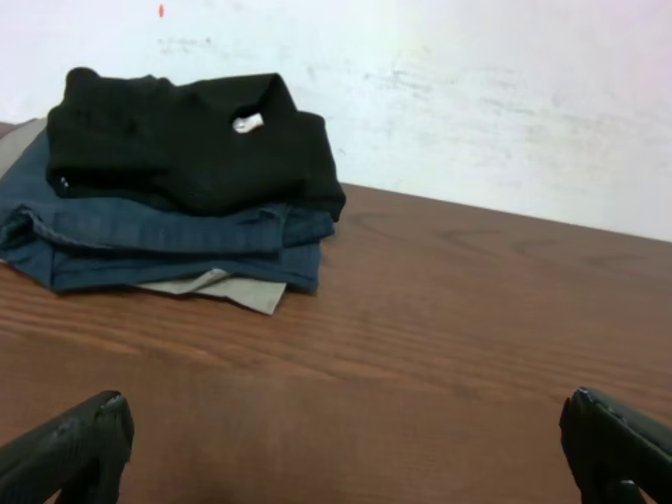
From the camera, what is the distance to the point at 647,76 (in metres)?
0.533

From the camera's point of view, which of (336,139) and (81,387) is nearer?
(81,387)

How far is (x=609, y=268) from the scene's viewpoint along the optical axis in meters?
0.554

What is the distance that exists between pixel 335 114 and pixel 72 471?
1.763 feet

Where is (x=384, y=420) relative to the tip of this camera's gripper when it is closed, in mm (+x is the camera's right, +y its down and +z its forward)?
(30, 78, 204)

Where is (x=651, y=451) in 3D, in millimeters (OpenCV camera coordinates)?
(49, 31, 68)

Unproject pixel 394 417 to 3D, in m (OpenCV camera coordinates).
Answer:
(0.039, 0.111, 0.303)

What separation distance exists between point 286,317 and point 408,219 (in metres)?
0.251

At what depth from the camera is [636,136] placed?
572 mm

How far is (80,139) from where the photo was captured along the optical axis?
35.0 cm

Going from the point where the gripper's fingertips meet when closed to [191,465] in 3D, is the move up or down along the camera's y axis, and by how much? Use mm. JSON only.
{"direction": "down", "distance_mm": 84}

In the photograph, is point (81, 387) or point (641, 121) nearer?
point (81, 387)

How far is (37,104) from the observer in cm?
57.3

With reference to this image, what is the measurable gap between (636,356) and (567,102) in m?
0.316

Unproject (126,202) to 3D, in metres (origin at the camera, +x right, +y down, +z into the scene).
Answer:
(-0.160, -0.038, 0.351)

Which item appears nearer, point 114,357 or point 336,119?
point 114,357

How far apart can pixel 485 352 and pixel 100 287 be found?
314 mm

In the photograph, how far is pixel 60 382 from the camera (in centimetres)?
28.0

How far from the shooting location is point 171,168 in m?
0.357

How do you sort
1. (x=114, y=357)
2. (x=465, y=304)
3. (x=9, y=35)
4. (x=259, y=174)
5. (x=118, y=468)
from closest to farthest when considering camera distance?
(x=118, y=468), (x=114, y=357), (x=259, y=174), (x=465, y=304), (x=9, y=35)

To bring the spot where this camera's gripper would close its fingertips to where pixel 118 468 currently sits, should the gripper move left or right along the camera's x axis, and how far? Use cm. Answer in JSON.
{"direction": "left", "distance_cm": 4.6}

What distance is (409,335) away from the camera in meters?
0.376

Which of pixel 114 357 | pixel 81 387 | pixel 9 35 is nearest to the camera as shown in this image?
pixel 81 387

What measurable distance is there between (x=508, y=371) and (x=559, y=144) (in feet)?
1.164

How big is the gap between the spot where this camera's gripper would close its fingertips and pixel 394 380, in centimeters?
24.8

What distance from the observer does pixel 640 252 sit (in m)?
0.609

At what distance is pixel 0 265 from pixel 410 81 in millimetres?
453
